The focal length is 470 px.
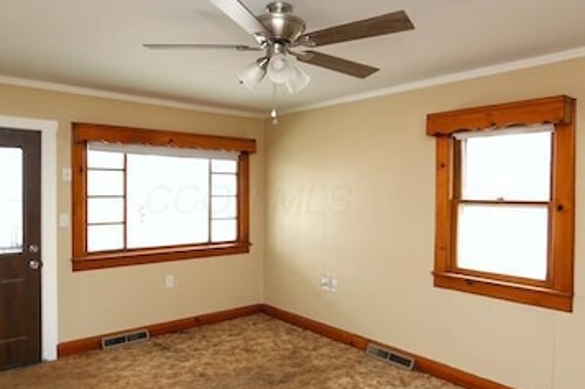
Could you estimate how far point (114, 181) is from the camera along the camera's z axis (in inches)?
178

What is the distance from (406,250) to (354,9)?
2.39 m

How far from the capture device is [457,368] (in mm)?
3883

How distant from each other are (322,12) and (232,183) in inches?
127

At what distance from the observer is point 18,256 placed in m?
3.79

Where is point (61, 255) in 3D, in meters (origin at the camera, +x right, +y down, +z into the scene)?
(-2.06, 0.54, 4.03)

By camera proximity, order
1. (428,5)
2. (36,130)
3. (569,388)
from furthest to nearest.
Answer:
1. (36,130)
2. (569,388)
3. (428,5)

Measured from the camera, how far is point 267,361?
414 centimetres

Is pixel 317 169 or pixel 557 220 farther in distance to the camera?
pixel 317 169

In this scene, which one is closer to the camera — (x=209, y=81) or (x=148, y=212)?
(x=209, y=81)

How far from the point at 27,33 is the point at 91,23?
0.48 m

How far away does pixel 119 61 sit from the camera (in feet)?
10.9

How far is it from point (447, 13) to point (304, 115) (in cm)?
271

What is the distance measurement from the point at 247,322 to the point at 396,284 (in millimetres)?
1832

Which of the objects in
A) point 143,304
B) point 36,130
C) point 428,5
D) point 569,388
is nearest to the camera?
point 428,5

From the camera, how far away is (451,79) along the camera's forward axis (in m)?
3.94

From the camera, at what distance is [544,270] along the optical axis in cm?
352

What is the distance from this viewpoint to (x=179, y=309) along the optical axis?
4892mm

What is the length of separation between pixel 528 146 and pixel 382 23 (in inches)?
84.6

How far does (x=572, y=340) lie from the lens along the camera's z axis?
10.8 feet

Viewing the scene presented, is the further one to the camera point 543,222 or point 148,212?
point 148,212

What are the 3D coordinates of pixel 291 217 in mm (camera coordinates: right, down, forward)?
(-31, 260, 5362)

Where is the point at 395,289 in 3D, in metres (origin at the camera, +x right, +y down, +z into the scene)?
(0.89, 0.85, 4.33)
